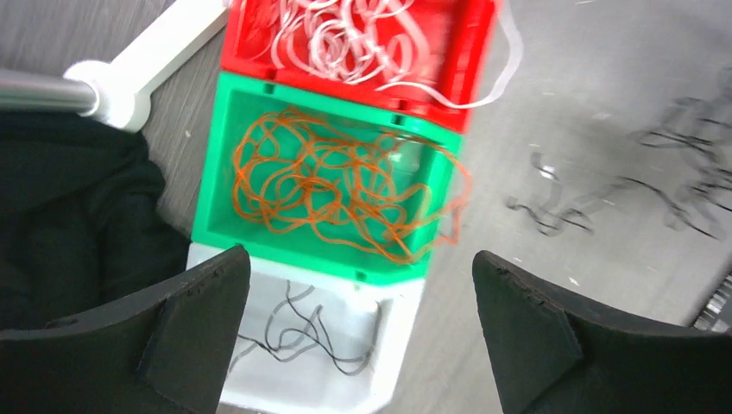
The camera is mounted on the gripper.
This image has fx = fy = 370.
Question: Horizontally, relative to the green bin at (211,165), is the red bin at (467,60) left or right in the picture?
Answer: right

Question: Does the straight-line distance between the gripper's fingertips and the white bin at (392,346) exceed 100 millimetres? Return a boolean.
Answer: True

Question: The white bin at (392,346) is the goal: which vertical direction on screen gets the green bin at (211,165) there?
Answer: down

Question: To get to the white bin at (392,346), what vertical direction in the photo does the red bin at (467,60) need to move in?
Answer: down

